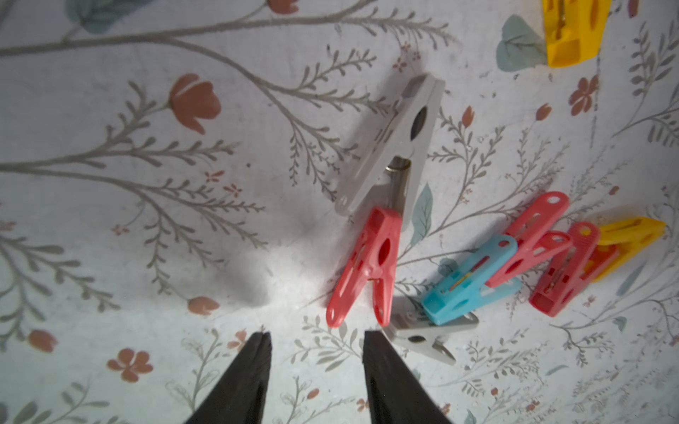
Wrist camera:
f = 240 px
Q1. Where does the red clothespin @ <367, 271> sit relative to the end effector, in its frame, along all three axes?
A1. Head 1.8 cm to the right, 2.2 cm up and 1.5 cm forward.

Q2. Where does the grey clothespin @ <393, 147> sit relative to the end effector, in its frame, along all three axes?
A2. Head 2.4 cm to the right, 6.9 cm up and 2.0 cm forward.

